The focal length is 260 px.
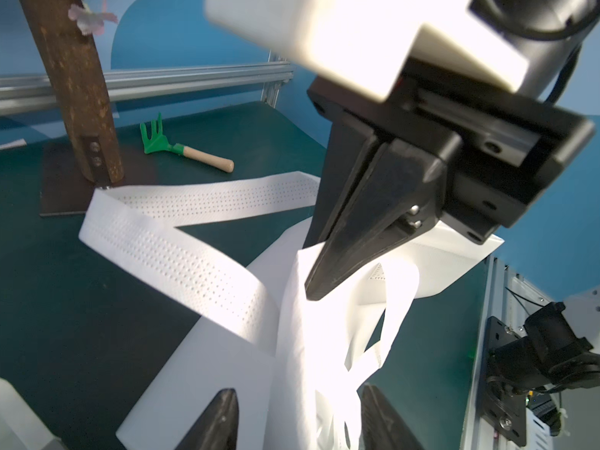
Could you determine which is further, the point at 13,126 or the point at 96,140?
the point at 13,126

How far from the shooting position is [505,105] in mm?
88

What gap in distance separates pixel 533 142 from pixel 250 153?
50.3 centimetres

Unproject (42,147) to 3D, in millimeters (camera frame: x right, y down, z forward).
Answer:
(-372, -105, 380)

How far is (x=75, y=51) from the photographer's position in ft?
0.874

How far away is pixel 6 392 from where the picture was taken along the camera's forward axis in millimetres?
154

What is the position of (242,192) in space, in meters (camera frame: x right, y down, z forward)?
(-0.035, -0.017, 0.155)

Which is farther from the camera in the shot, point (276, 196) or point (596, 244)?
point (596, 244)

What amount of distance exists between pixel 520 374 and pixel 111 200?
0.509m

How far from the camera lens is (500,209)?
95 millimetres

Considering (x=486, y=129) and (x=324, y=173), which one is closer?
(x=486, y=129)

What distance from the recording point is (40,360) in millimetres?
228

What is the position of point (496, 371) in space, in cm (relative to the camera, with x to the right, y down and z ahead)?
(30.2, 21.0, 37.7)

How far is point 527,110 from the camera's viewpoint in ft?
0.281

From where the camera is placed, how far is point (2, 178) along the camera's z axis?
329mm

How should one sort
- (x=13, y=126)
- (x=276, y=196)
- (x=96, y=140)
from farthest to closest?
(x=13, y=126) > (x=96, y=140) > (x=276, y=196)

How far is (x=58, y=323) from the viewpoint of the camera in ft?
0.821

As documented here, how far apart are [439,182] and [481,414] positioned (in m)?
0.408

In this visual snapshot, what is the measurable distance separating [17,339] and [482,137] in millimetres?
377

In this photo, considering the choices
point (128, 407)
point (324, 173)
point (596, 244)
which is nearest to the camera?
point (324, 173)

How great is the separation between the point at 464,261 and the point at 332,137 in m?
0.116

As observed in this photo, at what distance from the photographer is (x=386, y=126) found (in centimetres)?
10.1

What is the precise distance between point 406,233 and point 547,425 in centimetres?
50.6
